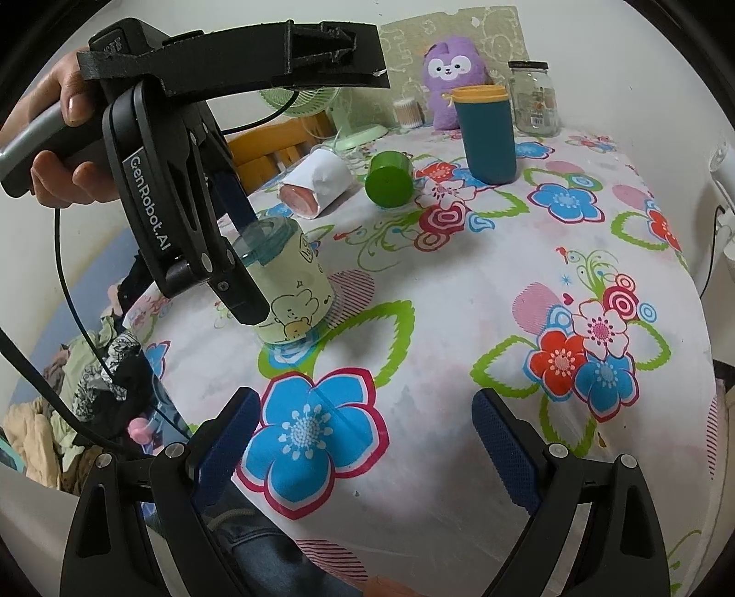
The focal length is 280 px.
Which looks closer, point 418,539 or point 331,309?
point 418,539

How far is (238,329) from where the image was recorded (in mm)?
224

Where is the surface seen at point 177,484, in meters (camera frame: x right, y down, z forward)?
(-0.048, 0.044, 0.051)

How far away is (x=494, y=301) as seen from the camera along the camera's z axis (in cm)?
16.0

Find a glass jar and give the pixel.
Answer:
(535, 99)

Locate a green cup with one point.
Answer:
[389,180]

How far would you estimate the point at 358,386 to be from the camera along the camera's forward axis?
0.152 m

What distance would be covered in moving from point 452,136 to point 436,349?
0.457 metres

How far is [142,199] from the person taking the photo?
0.212 feet

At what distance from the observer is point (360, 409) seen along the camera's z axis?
0.142 m

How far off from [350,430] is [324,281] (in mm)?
96

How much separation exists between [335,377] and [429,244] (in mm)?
128

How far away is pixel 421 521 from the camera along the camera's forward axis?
0.094 m

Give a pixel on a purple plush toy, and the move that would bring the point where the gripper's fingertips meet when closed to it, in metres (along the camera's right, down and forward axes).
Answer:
(453, 78), offset (0.164, -0.482, 0.250)

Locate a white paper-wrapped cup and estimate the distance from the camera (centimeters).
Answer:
(317,184), 29.2 centimeters

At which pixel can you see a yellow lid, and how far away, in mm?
(480, 94), 190 mm

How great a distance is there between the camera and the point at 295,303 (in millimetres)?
167

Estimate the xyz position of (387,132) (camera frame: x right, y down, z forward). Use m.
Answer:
(0.052, -0.437, 0.579)

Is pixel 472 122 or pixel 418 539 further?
pixel 472 122

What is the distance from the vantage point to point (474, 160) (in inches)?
10.15

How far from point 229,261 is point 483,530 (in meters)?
0.153
